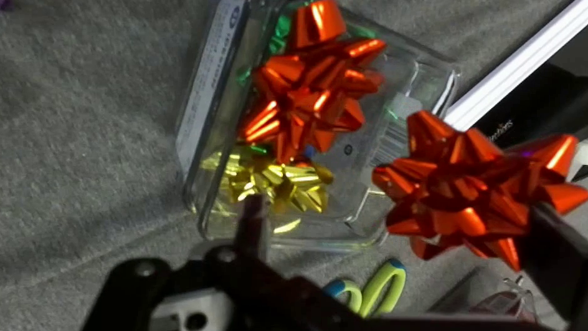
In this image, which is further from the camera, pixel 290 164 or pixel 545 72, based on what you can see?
pixel 545 72

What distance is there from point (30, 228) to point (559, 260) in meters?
0.253

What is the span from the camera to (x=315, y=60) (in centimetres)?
15.9

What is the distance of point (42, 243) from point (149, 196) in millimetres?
61

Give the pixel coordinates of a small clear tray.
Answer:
(423, 56)

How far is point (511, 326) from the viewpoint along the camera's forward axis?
3.66 inches

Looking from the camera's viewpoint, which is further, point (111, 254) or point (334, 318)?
point (111, 254)

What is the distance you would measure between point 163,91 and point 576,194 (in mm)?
204

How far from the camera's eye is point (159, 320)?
0.098m

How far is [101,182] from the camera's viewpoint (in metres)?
0.261

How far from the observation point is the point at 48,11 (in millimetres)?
217

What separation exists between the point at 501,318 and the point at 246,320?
0.055m

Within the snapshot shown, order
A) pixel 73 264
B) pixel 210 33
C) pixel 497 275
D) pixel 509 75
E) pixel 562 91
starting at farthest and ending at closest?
pixel 497 275
pixel 562 91
pixel 509 75
pixel 73 264
pixel 210 33

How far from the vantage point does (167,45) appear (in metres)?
0.246

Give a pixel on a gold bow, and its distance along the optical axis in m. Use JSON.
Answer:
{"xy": [286, 183], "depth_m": 0.189}

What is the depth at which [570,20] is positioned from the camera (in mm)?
371

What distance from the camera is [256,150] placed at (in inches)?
7.19

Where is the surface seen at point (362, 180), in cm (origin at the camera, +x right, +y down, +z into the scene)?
(3.3, 0.7, 21.8)

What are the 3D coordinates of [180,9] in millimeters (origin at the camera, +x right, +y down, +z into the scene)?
(-59, -82, 241)
